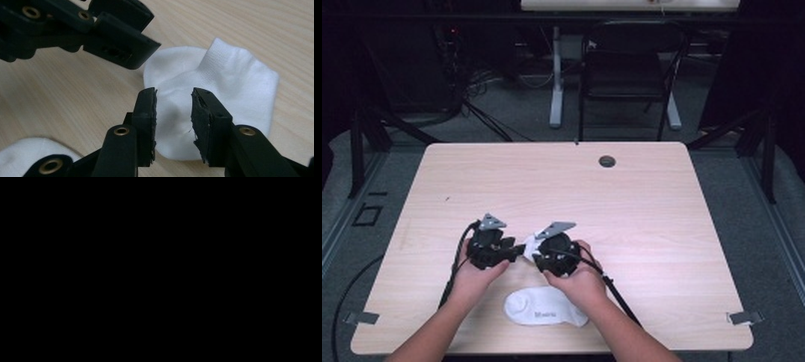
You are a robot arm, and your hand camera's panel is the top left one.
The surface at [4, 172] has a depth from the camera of 128 mm.
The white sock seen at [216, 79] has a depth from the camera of 131 mm.
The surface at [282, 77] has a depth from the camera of 153 mm.
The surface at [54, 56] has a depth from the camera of 174 mm.
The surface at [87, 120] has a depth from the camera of 144 mm.
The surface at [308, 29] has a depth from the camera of 176 mm.
